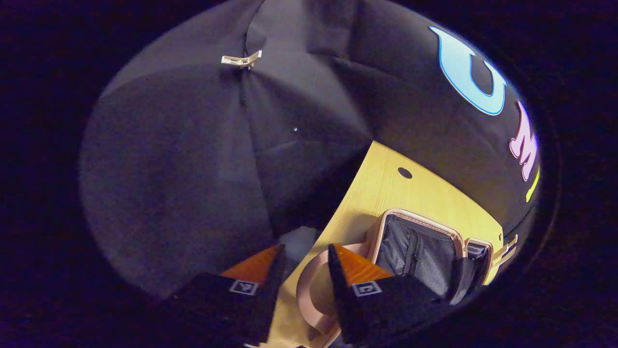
Q: farther from camera: the surface at (x=211, y=186) than the surface at (x=392, y=245)?
Options: Yes | No
A: Yes
Q: farther from camera: the surface at (x=343, y=153) than the surface at (x=433, y=234)?
Options: No | Yes
A: Yes
Q: In this picture, how far from the camera is the surface at (x=344, y=203)?
Options: 0.197 metres | 0.307 metres
A: 0.307 metres
Q: How far does the surface at (x=192, y=185) lie from the point of view of this shot?
Options: 0.470 metres | 0.123 metres | 0.192 metres | 0.301 metres
A: 0.301 metres
Q: depth from camera for the surface at (x=280, y=66)
Options: 0.661 metres | 1.430 metres | 0.305 metres
A: 0.305 metres
